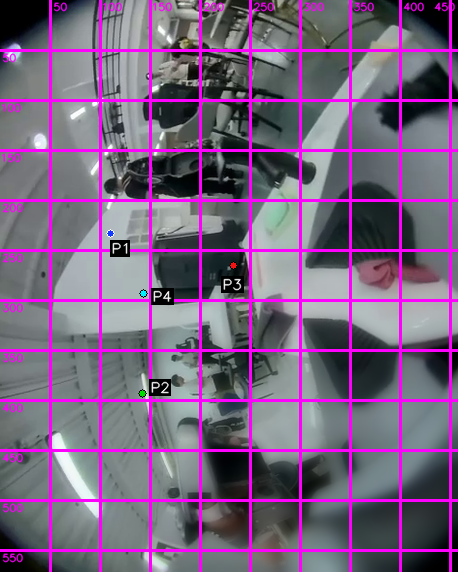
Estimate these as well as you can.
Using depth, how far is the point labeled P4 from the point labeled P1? 5.5 ft.
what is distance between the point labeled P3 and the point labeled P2 13.2 ft.
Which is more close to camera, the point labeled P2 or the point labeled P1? The point labeled P1.
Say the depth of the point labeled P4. 7.4 ft.
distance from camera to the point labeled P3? 5.1 ft.
